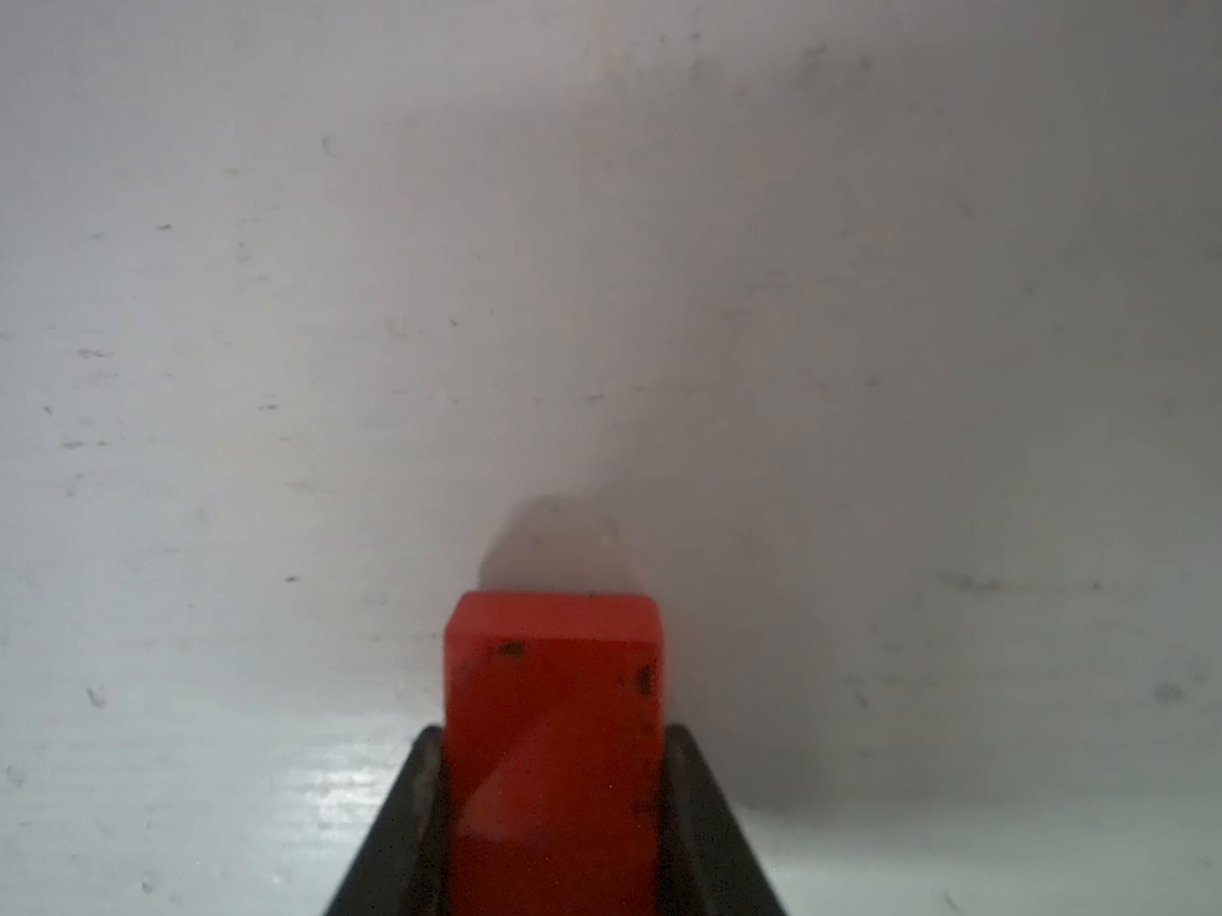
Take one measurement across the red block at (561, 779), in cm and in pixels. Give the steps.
Real size ≈ 2.8 cm
Edges: (448, 778), (658, 780)
Size in pixels = √((658 − 448)² + (780 − 778)²) = 210 px
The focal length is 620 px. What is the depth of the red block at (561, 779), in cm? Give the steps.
Depth = focal length × real size ÷ size in pixels = 620 × 2.8 ÷ 210 = 8.3 cm
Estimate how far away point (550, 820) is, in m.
0.082
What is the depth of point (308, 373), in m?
0.098
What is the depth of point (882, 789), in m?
0.093
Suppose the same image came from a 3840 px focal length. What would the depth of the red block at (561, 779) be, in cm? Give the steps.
Depth = focal length × real size ÷ size in pixels = 3840 × 2.8 ÷ 210 = 51.2 cm
